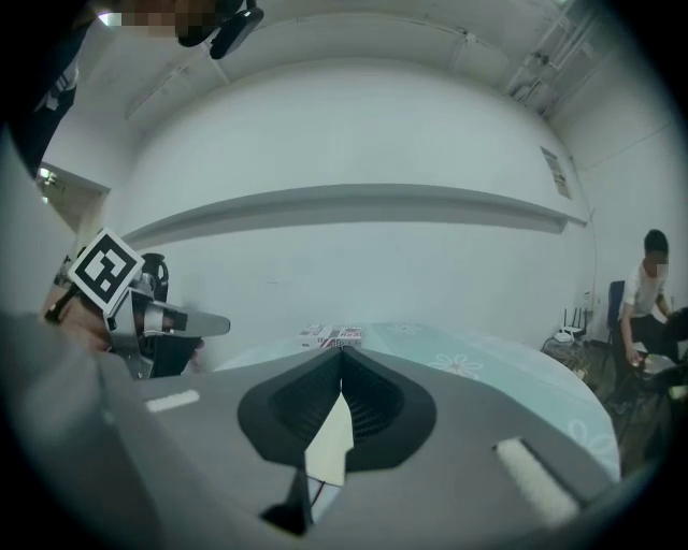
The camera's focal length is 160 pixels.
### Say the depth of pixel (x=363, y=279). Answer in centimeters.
Estimated at 92 centimeters.

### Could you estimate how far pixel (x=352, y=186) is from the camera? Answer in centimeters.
I'd estimate 82 centimeters.

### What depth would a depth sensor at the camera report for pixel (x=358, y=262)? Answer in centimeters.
I'd estimate 92 centimeters.

